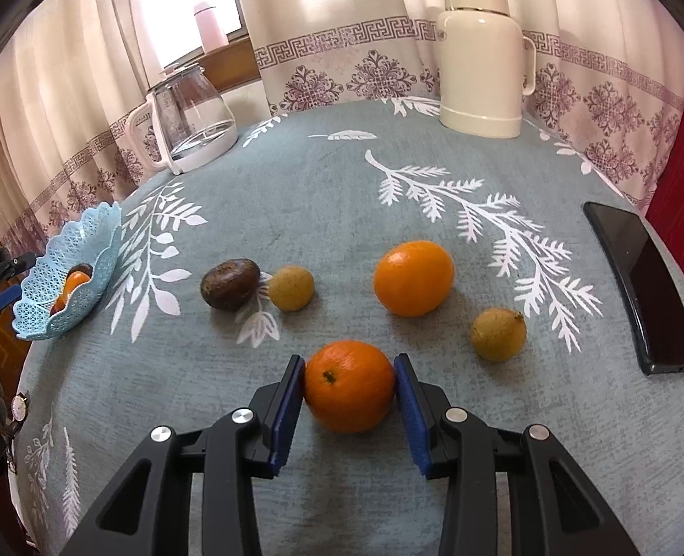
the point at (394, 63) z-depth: 44 cm
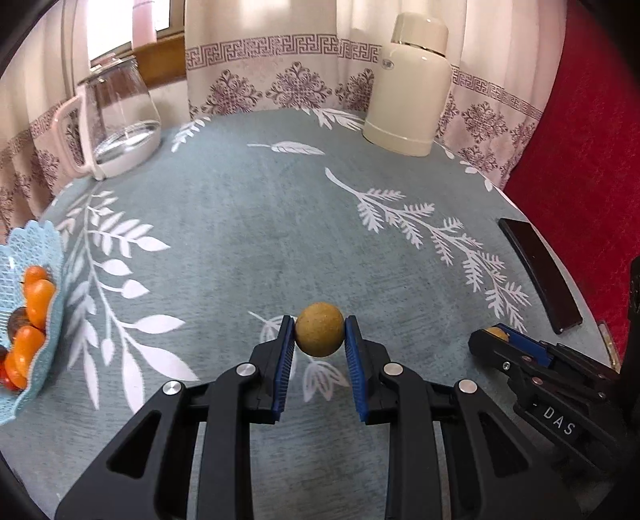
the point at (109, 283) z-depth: 16 cm
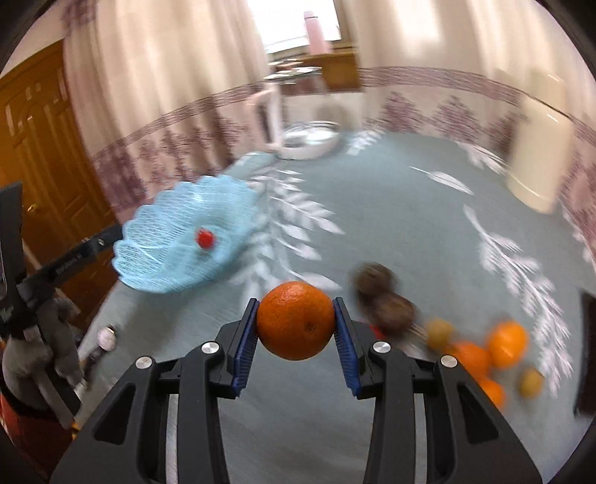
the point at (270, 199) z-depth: 36 cm
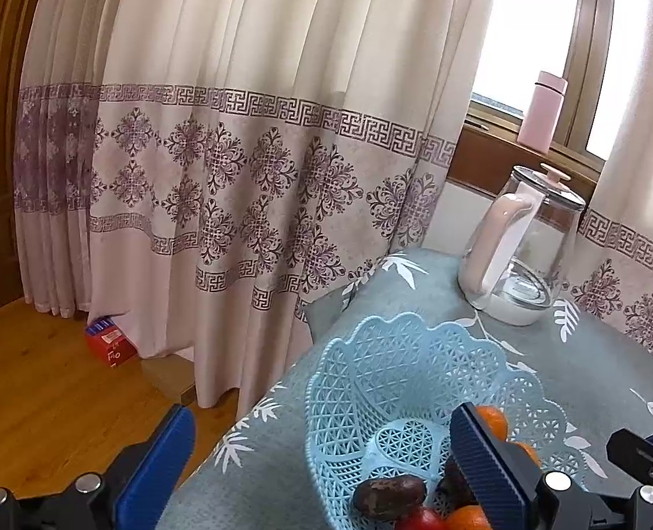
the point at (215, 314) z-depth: 84 cm
